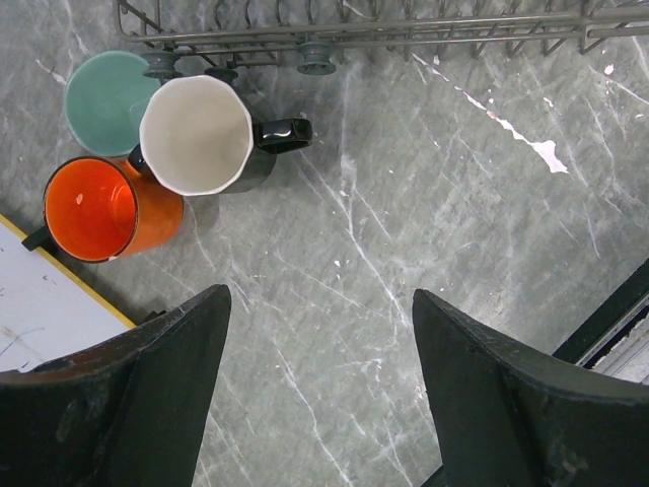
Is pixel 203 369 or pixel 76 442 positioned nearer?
pixel 76 442

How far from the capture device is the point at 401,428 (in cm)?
40.0

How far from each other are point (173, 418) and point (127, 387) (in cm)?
2.8

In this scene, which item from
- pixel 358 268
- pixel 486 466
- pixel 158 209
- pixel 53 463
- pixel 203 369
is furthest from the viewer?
pixel 358 268

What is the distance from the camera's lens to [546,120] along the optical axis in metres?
0.343

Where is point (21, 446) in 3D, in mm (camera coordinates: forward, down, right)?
(55, 28, -42)

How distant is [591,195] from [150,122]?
0.367 m

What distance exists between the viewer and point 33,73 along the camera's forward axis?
0.409 meters

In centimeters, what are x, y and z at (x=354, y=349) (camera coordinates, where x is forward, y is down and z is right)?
(39.6, 10.3, 3.1)

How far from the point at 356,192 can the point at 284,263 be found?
0.326ft

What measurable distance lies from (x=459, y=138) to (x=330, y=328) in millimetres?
217

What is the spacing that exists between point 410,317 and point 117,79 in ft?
1.161

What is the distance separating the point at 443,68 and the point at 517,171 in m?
0.113

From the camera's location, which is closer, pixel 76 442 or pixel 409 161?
pixel 76 442

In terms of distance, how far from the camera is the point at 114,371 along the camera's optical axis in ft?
0.250

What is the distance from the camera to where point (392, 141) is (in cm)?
36.5

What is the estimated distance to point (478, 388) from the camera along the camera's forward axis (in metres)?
0.093

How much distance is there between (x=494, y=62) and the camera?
0.344 metres

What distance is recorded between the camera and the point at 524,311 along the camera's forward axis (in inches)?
14.46

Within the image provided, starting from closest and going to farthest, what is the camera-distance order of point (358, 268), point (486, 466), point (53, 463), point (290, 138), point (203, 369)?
point (53, 463), point (486, 466), point (203, 369), point (290, 138), point (358, 268)

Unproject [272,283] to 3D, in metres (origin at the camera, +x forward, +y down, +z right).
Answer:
(0.400, 0.038, -0.051)

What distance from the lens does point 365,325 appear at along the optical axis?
39.2cm
